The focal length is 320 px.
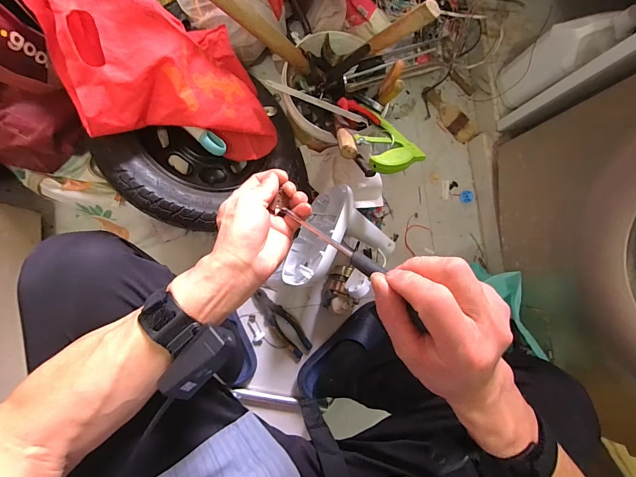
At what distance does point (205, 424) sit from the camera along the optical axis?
38.8 centimetres

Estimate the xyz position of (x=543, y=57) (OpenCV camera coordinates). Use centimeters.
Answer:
(48.2, -38.6, 66.5)

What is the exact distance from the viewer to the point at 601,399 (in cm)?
53.9

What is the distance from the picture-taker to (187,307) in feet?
0.984

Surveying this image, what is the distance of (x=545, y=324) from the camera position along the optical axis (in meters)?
0.631

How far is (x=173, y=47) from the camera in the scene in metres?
0.485

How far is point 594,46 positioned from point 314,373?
884 mm

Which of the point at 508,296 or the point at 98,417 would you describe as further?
the point at 508,296

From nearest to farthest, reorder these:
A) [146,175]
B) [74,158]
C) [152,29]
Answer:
1. [152,29]
2. [146,175]
3. [74,158]

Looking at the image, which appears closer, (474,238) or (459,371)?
(459,371)

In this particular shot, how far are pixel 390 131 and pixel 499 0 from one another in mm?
549

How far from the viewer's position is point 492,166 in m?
0.790

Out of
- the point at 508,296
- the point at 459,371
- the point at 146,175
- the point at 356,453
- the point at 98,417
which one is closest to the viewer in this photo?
the point at 459,371

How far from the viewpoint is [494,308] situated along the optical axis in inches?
8.39

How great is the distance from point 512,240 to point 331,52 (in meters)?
0.590

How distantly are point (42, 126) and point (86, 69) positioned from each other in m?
0.155

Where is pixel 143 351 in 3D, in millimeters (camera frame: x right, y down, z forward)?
(-158, 102, 289)

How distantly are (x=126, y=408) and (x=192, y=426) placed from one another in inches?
4.43

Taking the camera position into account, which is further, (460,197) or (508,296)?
(460,197)

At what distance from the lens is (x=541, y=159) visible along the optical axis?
2.040 feet

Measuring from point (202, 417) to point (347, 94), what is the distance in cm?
64.6

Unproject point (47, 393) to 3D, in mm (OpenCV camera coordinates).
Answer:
(-226, 129, 268)

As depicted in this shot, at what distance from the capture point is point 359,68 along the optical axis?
2.144 feet
